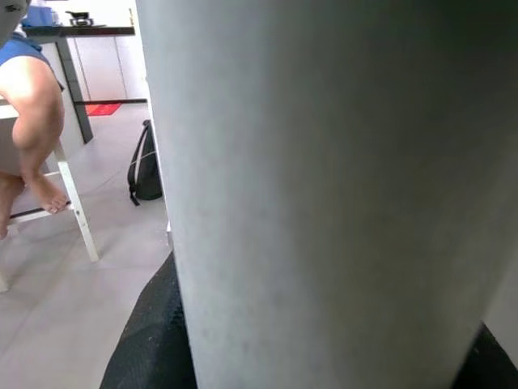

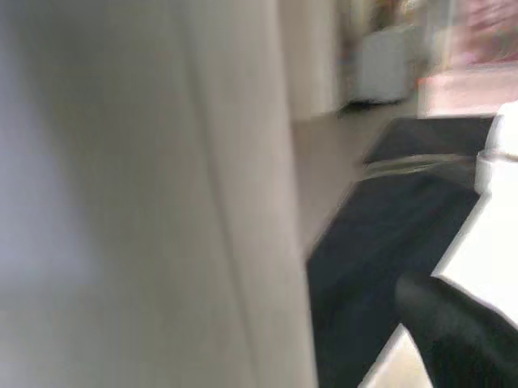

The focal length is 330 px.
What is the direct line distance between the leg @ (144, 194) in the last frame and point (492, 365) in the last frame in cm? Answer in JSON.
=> {"answer_cm": 12.9}
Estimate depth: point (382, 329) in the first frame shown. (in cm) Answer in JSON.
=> {"answer_cm": 5.5}
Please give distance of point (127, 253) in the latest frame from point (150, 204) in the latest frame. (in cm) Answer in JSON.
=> {"answer_cm": 2.3}
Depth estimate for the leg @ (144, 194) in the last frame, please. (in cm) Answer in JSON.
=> {"answer_cm": 14.5}
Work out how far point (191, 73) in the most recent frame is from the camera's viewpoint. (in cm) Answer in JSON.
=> {"answer_cm": 14.8}
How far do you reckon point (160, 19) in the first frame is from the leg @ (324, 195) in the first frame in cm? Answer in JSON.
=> {"answer_cm": 3.3}
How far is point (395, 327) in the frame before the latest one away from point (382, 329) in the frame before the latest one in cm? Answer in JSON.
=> {"answer_cm": 0.2}
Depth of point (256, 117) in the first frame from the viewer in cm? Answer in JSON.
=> {"answer_cm": 4.6}
